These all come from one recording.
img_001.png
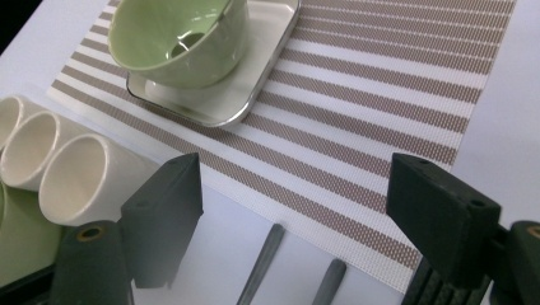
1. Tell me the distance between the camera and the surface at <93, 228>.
It's about 6.4 centimeters away.
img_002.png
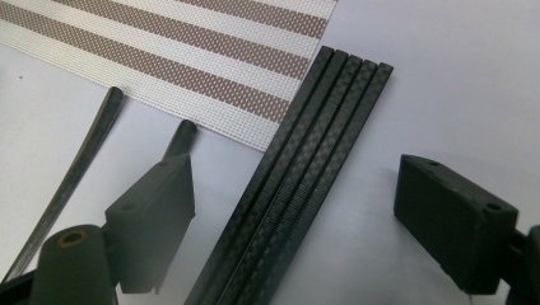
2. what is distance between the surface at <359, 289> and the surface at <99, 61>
I'd say 16.7 centimeters.
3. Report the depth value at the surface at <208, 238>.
Depth: 11.4 centimeters.
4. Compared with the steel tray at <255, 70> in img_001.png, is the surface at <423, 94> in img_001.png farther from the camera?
nope
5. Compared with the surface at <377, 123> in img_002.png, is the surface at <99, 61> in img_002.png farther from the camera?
yep
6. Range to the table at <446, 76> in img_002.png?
11.5 centimeters or so.
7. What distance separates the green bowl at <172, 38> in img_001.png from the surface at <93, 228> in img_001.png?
My estimate is 25.1 centimeters.
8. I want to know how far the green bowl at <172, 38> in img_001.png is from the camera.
The depth is 27.2 centimeters.
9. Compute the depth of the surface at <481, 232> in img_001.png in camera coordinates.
Depth: 6.5 centimeters.
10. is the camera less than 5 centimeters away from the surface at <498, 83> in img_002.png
nope
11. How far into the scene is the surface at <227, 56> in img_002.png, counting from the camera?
Roughly 13.6 centimeters.
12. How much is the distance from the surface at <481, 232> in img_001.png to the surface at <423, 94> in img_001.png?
Somewhere around 15.0 centimeters.
